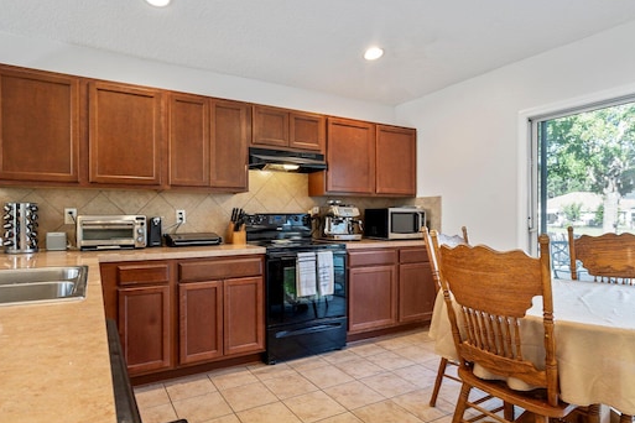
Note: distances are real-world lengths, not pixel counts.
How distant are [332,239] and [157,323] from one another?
5.90 ft

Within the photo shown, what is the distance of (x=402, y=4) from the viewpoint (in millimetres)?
2360

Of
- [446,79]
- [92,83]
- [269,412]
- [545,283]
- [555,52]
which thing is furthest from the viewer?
[446,79]

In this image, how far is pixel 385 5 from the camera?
2364 millimetres

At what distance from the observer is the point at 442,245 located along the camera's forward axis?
1.64 m

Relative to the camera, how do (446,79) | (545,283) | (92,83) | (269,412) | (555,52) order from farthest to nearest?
(446,79), (555,52), (92,83), (269,412), (545,283)

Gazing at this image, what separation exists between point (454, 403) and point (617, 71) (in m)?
2.52

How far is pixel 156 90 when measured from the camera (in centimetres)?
272

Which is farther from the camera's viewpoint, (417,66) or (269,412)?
(417,66)

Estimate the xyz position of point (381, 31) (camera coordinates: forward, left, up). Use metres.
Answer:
(2.69, -0.44, 1.28)

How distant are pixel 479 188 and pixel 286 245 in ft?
6.39

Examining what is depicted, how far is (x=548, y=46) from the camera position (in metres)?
3.03

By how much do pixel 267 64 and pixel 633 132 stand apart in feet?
9.01

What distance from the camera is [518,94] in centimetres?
330

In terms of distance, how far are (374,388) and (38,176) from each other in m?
2.67

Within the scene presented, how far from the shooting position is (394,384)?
2521 millimetres

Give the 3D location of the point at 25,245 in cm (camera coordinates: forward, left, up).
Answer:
(232, 200, -23)

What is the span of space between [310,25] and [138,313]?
229cm

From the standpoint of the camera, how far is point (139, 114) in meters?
2.66

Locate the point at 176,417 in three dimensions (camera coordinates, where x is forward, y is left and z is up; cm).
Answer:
(200, 82, -119)

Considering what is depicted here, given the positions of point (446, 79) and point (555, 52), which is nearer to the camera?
point (555, 52)

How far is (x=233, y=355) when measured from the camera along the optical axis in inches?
105

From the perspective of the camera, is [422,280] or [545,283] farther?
[422,280]
